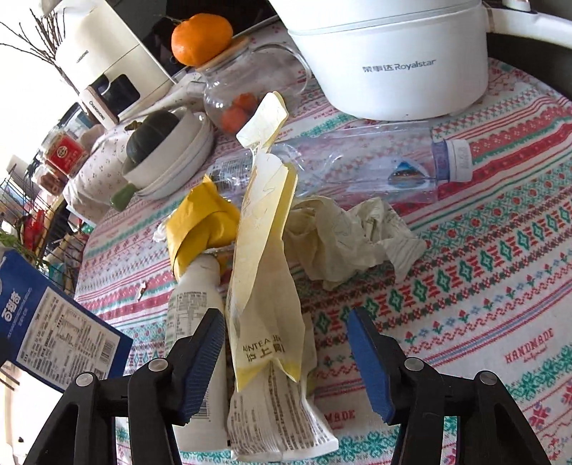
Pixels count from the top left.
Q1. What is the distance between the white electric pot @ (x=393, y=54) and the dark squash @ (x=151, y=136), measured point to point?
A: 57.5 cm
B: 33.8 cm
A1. B

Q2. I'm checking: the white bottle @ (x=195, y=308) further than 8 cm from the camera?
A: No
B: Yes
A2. B

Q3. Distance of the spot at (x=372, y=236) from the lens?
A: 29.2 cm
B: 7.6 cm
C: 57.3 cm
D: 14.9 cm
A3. D

